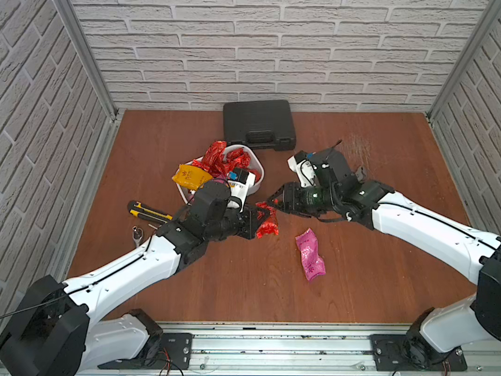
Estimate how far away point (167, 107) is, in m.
1.263
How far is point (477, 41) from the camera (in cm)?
100.4
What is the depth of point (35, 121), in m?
0.839
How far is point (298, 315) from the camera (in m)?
0.809
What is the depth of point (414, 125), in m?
1.209
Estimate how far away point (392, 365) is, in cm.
74.2
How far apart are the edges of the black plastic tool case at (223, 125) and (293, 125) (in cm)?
24.0
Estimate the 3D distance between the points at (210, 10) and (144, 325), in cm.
80.6
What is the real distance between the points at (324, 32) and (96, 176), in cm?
84.8
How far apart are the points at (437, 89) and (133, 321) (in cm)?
115.6
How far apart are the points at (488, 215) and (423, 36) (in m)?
0.565
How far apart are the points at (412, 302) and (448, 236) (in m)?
0.432
